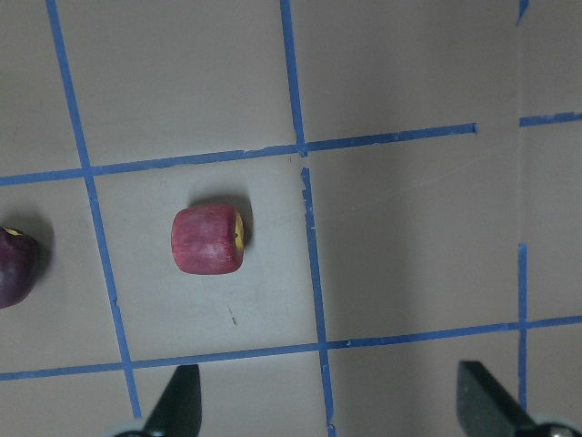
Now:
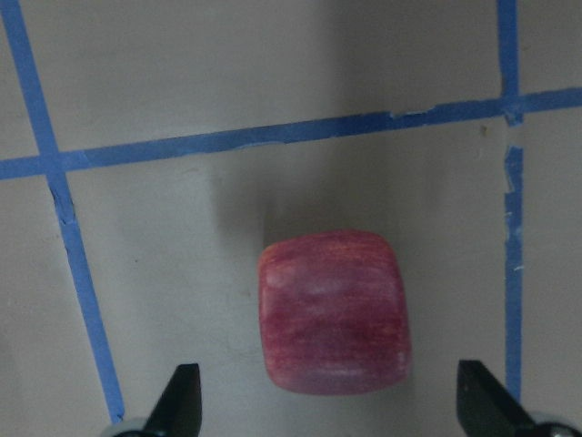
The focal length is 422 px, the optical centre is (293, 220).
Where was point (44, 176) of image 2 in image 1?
[83, 177]
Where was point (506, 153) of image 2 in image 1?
[300, 170]
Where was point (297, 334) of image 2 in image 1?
[185, 242]
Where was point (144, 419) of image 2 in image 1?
[126, 304]
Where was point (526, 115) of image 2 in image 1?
[308, 152]
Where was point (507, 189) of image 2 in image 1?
[303, 188]
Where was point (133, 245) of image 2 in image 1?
[123, 211]
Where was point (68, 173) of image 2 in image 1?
[94, 177]
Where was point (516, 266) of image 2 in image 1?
[312, 227]
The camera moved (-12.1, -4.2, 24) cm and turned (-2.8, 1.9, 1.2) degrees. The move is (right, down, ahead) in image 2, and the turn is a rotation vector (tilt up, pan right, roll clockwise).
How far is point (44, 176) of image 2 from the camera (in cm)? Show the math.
In image 1: (83, 177)
Lens distortion: small
With the camera's turn undone = (83, 177) rotated by (2.8, -1.9, -1.2) degrees = (63, 160)
Shift in x = 63 - 44 = 19 px
Pixels from centre = 63 - 293 = -230 px
Depth = (focal length * move right - pixels from centre * move ahead) / shift = (422 * (-12.1) - (-230) * 24) / 19 = (-5106.2 - (-5520)) / 19 = 413.8 / 19 = 21.8 cm
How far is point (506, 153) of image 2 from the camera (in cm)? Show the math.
In image 1: (300, 170)
Lens distortion: small
With the camera's turn undone = (300, 170) rotated by (2.8, -1.9, -1.2) degrees = (285, 149)
Shift in x = 285 - 506 = -221 px
Pixels from centre = 285 - 293 = -8 px
Depth = (focal length * move right - pixels from centre * move ahead) / shift = (422 * (-12.1) - (-8) * 24) / (-221) = (-5106.2 - (-192)) / (-221) = -4914.2 / (-221) = 22.2 cm
